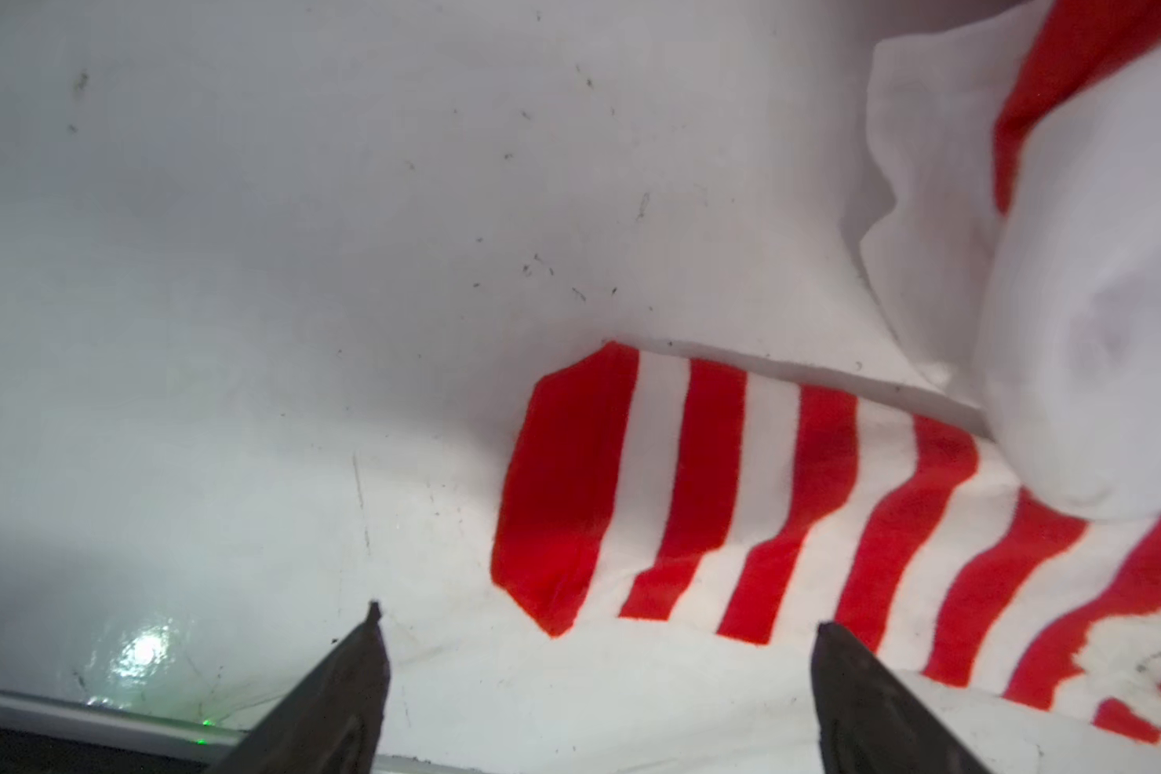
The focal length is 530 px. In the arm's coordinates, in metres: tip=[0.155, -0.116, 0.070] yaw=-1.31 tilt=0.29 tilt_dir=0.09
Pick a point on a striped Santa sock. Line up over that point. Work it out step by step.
Striped Santa sock: at (762, 494)
Going straight down, the gripper lands at: (599, 543)
Offset right in the picture ≈ 0.041 m
Offset up in the picture ≈ 0.011 m
Picture right, in the arm's axes = (cos(yaw), sin(yaw)) = (cos(-1.31), sin(-1.31)) = (0.258, -0.966)
Picture up, in the arm's axes = (-sin(yaw), cos(yaw)) = (0.966, 0.258)
Move = offset right × picture right + offset up × picture up = 0.041 × (0.258, -0.966) + 0.011 × (0.966, 0.258) = (0.021, -0.037) m
Target = tip + move = (0.155, -0.116) + (0.021, -0.037) = (0.176, -0.153) m
Length of the move = √(0.021² + (-0.037)²) = 0.043 m
Already lined up (within 0.02 m)? 0.043 ≥ 0.02, so no
